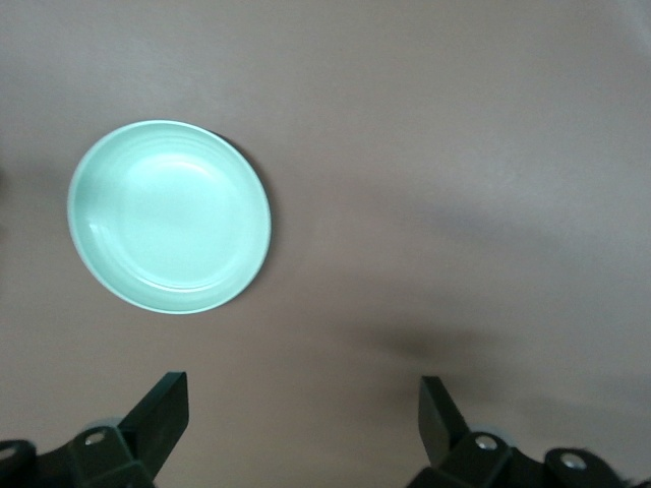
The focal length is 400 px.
**Question:** Determine the axial distance between the fingertips and the mint-green plate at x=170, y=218.
**Answer:** About 259 mm.

**Question:** how far left right up down to get on the mint-green plate
**Answer:** Roughly 158 mm left and 72 mm up.

